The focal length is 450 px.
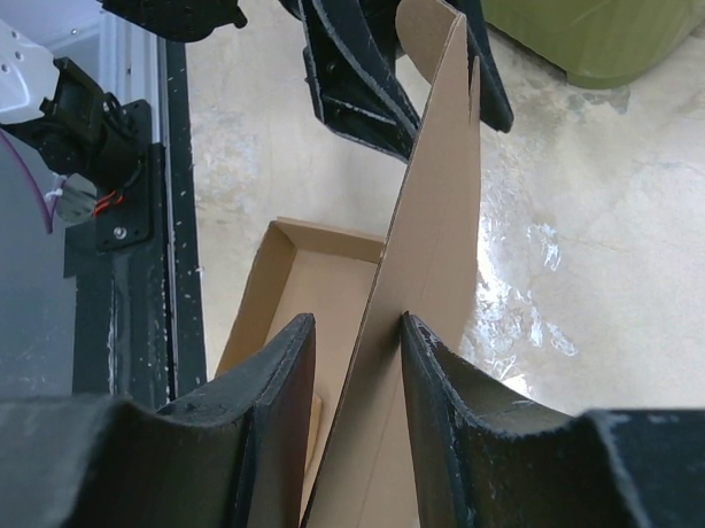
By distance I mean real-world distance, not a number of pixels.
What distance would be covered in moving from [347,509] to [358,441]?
0.074 feet

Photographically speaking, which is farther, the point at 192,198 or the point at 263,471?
the point at 192,198

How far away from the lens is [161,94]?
587 millimetres

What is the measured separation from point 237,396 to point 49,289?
0.557m

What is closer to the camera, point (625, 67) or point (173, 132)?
point (625, 67)

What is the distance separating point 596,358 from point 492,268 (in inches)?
4.44

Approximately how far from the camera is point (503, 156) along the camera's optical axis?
43.8cm

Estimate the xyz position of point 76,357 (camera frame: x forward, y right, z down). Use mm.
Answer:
(483, -294, 100)

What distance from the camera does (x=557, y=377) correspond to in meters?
0.363

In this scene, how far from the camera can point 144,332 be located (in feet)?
1.549

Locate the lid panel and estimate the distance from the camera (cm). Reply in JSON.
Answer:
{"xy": [440, 216], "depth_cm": 17.2}

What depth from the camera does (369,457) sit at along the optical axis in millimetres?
149

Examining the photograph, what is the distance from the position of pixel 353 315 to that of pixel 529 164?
0.726 ft

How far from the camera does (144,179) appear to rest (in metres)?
0.528

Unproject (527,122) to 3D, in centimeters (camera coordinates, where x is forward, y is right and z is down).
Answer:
(44.3, 17.4, -14.1)

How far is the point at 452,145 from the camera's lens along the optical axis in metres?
0.172

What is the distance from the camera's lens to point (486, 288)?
0.401m

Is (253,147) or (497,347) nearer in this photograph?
(497,347)
